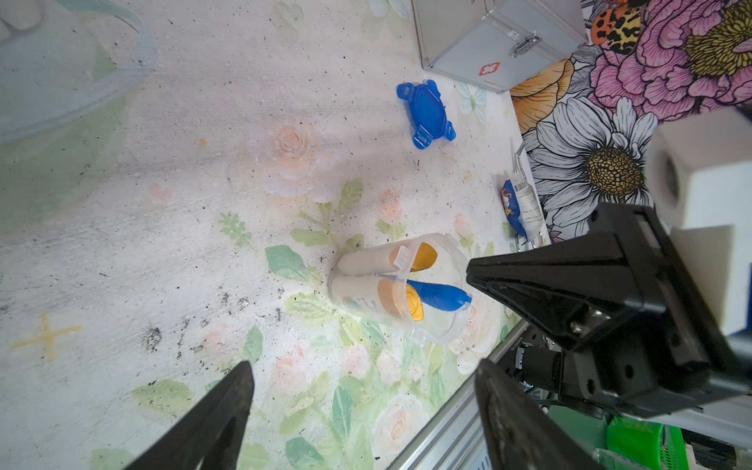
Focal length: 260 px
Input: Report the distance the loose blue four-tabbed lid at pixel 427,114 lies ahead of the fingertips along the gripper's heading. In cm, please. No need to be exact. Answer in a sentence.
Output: Along the gripper's pointing direction, the loose blue four-tabbed lid at pixel 427,114 lies ahead of the fingertips by 40 centimetres.
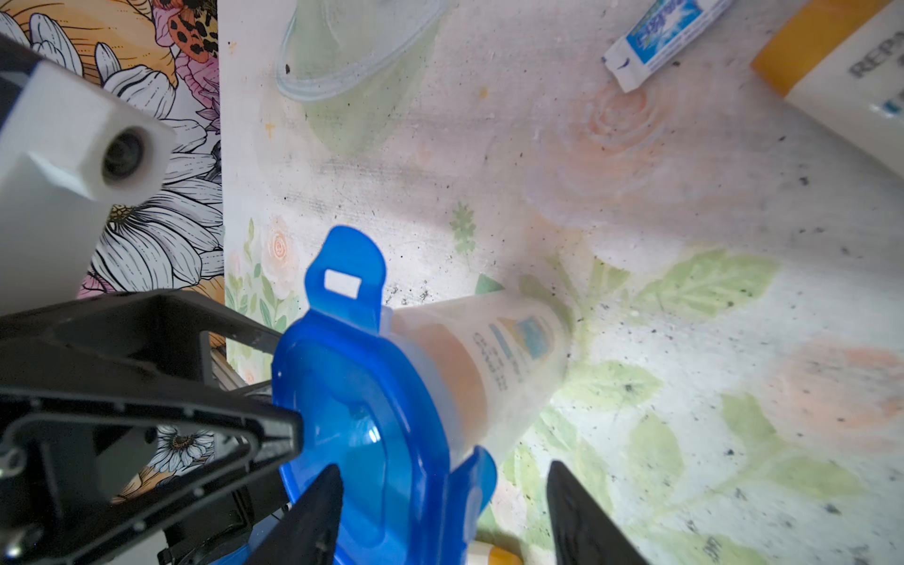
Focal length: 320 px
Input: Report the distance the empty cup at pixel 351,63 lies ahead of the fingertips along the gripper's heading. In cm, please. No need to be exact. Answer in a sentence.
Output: Along the gripper's pointing direction, the empty cup at pixel 351,63 lies ahead of the fingertips by 28 centimetres.
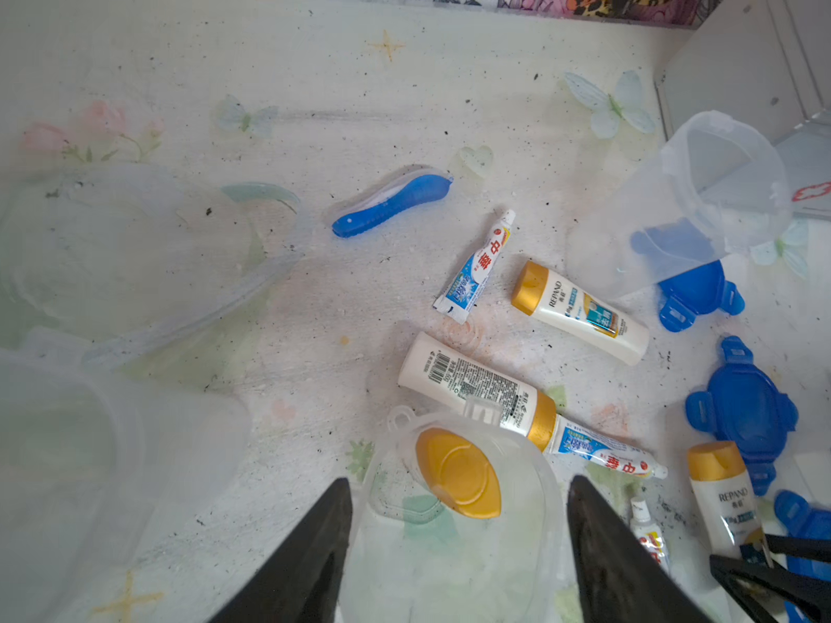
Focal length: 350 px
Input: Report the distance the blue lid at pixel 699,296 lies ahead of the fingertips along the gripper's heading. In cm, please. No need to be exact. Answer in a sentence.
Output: Along the gripper's pointing direction, the blue lid at pixel 699,296 lies ahead of the fingertips by 24 centimetres.
